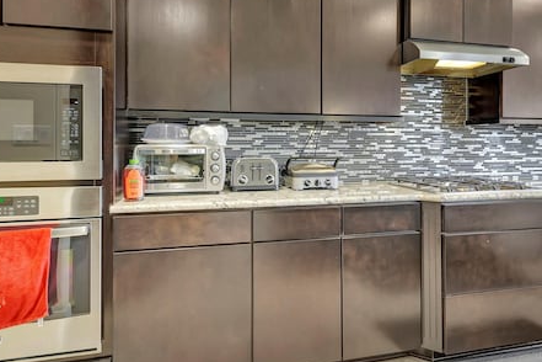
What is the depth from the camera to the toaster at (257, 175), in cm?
197.6
